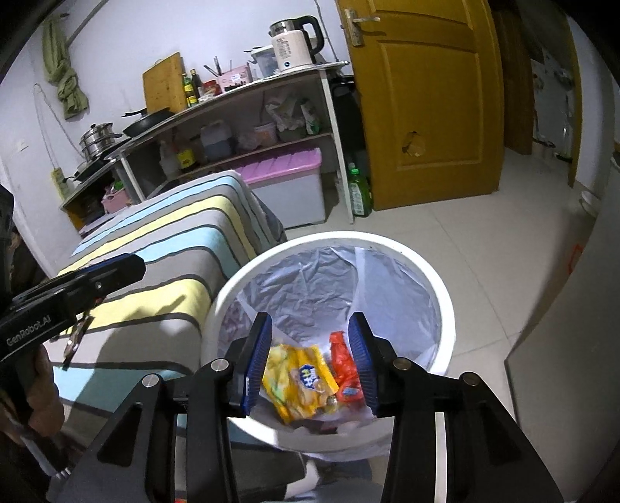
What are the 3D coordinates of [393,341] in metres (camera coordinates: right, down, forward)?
(0.106, 0.102, 0.274)

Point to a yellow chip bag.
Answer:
[302,379]

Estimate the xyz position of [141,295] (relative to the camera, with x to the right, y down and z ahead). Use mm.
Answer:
(-190, 40, 222)

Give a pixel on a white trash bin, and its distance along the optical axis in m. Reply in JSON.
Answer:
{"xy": [445, 310], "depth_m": 0.176}

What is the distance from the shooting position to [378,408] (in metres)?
0.064

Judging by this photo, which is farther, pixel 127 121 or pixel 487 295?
pixel 127 121

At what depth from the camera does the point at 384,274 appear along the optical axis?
0.272 meters

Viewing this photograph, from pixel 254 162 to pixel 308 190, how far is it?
362 mm

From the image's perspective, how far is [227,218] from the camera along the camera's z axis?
34.9 cm

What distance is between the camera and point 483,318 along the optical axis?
0.601 metres

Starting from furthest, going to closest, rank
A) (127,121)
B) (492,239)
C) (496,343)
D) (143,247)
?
(127,121) > (492,239) > (496,343) > (143,247)

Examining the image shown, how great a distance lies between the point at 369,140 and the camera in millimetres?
904

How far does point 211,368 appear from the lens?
74 millimetres

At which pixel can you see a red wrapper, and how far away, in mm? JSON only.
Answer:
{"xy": [342, 363], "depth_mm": 312}

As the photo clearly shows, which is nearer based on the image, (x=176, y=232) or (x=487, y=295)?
(x=176, y=232)

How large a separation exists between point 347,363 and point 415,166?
99.9 centimetres

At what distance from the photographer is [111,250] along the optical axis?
353 mm

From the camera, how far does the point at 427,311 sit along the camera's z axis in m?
0.212

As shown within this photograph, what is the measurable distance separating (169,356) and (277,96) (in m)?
1.088

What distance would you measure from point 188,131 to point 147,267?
1.184 meters
